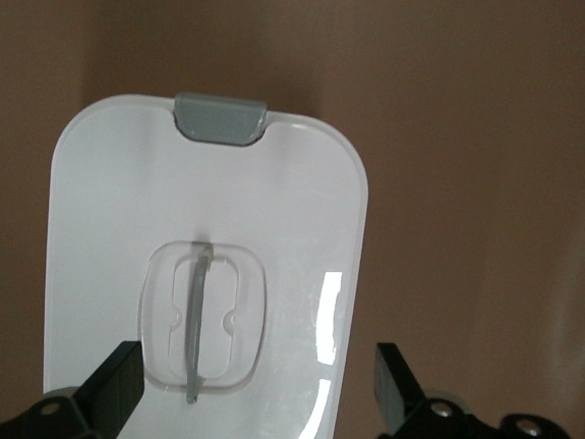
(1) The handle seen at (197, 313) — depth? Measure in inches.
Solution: Somewhere near 11.8 in.
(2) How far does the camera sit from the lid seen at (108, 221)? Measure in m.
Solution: Roughly 0.283 m from the viewpoint.
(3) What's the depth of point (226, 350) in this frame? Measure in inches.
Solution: The camera is 12.3 in from point (226, 350).
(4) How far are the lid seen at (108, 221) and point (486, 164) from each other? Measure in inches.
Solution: 16.4 in or so.
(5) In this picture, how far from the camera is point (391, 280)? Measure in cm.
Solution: The camera is 47.9 cm from point (391, 280).
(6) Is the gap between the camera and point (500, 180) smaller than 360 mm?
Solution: nope
